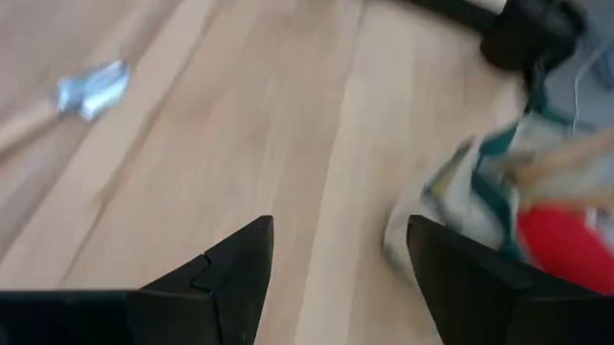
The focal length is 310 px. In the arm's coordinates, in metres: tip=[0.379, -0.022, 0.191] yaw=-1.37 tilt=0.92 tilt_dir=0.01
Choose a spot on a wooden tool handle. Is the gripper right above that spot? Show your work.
Wooden tool handle: pixel (31, 121)
Going straight down, the gripper lands at: (266, 305)
Error right in the image: about -0.225 m
Error up in the image: about 0.140 m
Image right, in the arm's axes = (cos(yaw), sin(yaw)) = (cos(-1.37), sin(-1.37)) = (0.199, -0.980)
Image up, in the arm's axes = (-sin(yaw), cos(yaw)) = (0.980, 0.199)
Move = error right * image right + error up * image up = -0.225 * (0.199, -0.980) + 0.140 * (0.980, 0.199) = (0.092, 0.248) m
Target = tip + move = (0.379, -0.022) + (0.092, 0.248) = (0.471, 0.226) m
Distance to move = sqrt(0.092^2 + 0.248^2) = 0.265 m
Lined up (within 0.02 m)? 0.265 >= 0.02, so no
